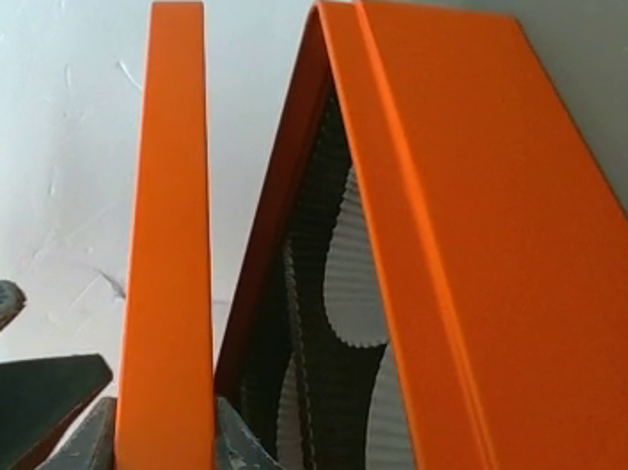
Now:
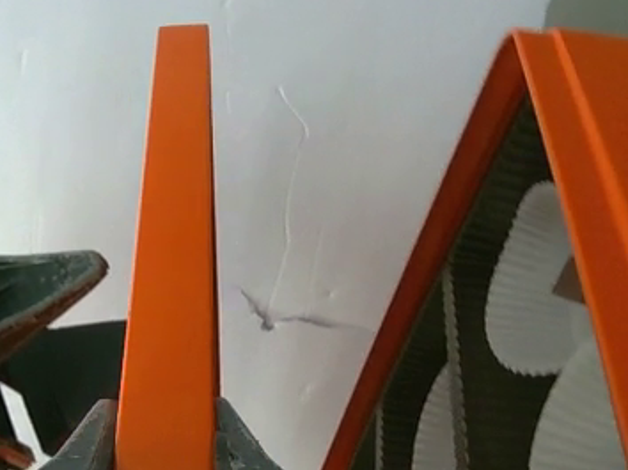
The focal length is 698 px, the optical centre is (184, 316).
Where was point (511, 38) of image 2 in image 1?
[316, 8]
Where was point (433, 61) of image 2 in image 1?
[272, 29]
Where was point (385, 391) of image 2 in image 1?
[246, 366]
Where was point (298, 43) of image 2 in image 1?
[136, 15]
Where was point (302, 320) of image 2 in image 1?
hidden
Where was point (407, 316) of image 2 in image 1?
[257, 291]
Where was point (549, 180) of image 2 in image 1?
hidden
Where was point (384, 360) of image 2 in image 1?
[241, 336]
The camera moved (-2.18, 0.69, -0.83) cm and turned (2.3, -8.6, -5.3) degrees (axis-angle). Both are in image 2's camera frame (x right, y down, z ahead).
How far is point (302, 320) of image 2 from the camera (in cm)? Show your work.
In image 1: hidden, so can't triangulate
Depth ≈ 49.2 cm
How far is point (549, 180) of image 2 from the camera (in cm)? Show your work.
In image 1: hidden, so can't triangulate
Depth ≈ 24.6 cm
